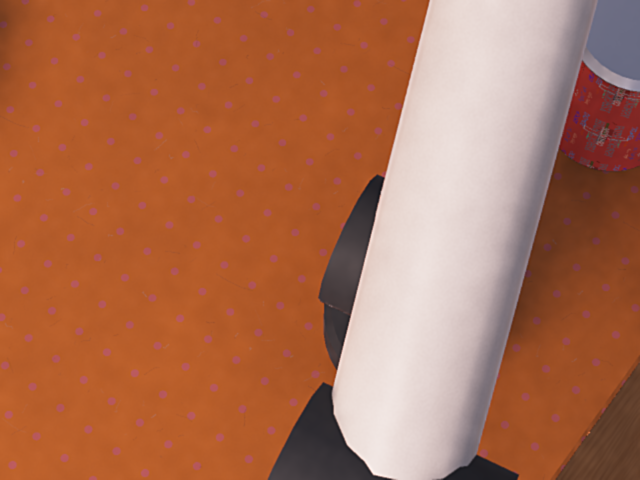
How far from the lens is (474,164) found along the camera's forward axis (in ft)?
1.717

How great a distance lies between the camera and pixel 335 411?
0.554 m

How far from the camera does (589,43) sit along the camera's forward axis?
83.3cm

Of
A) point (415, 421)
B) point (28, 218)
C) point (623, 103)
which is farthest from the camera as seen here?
point (28, 218)

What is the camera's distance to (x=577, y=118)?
88.3 centimetres

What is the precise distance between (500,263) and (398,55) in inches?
17.12

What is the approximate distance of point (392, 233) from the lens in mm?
538

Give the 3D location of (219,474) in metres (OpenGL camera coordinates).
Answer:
(-0.053, -0.123, -0.866)

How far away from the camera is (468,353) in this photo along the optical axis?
537 mm

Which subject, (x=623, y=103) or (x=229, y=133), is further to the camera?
(x=229, y=133)

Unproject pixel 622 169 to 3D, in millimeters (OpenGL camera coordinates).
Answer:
(168, 39, -921)

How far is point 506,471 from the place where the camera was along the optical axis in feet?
1.836

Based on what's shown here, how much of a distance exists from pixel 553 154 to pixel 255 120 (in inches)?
16.33

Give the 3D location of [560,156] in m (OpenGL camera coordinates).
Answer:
(0.135, 0.047, -0.931)

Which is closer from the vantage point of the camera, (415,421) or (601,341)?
(415,421)

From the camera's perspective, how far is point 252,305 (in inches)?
35.37

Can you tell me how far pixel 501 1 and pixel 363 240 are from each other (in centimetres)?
27.2

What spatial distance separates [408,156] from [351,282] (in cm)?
25.0

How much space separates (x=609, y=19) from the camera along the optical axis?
0.838m

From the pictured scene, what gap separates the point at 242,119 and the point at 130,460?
204 mm

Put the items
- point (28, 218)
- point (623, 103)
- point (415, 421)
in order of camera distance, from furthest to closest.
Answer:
point (28, 218) > point (623, 103) > point (415, 421)

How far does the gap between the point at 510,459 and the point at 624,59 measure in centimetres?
21.6
